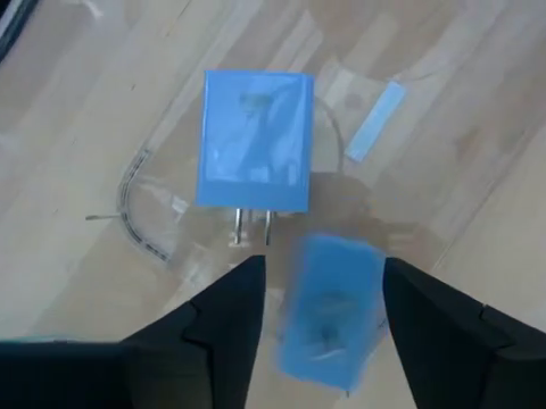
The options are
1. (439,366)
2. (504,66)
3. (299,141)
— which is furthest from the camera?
(504,66)

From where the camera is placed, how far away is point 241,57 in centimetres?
17.6

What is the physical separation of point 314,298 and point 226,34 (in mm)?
129

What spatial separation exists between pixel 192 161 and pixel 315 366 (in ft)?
0.35

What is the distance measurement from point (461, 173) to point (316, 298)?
0.305ft

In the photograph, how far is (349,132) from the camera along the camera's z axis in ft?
0.56

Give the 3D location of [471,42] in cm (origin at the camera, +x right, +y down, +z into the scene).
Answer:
(9.2, -7.5, 16.6)

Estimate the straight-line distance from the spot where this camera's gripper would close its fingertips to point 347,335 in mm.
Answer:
34

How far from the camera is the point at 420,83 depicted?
16.8 cm

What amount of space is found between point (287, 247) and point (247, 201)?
0.04 m

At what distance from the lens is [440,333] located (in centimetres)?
7.0

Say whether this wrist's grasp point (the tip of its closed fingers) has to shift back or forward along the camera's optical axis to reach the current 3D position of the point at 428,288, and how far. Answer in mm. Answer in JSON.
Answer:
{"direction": "back", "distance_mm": 28}

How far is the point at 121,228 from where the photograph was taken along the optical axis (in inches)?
7.20

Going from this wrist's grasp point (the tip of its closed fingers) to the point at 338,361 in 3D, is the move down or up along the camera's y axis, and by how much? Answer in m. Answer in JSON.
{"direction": "down", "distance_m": 0.035}

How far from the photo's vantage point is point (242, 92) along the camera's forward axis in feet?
0.47

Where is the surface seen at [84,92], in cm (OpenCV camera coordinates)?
(-9.2, -5.5, 18.4)

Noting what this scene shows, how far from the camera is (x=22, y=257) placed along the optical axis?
188mm

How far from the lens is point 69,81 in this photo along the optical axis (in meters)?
0.18

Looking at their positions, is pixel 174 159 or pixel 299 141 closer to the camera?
pixel 299 141

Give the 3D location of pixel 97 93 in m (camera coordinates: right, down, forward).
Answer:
(-0.086, -0.054, 0.183)

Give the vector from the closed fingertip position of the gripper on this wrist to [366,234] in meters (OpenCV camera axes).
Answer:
(0.029, -0.006, 0.062)

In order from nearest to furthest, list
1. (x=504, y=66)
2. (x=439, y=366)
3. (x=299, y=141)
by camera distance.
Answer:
(x=439, y=366) < (x=299, y=141) < (x=504, y=66)

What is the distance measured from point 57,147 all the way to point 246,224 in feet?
0.33

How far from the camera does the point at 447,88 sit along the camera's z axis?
0.547 ft

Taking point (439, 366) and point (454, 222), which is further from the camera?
point (454, 222)

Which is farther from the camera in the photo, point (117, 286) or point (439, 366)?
point (117, 286)

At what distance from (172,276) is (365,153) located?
0.11 meters
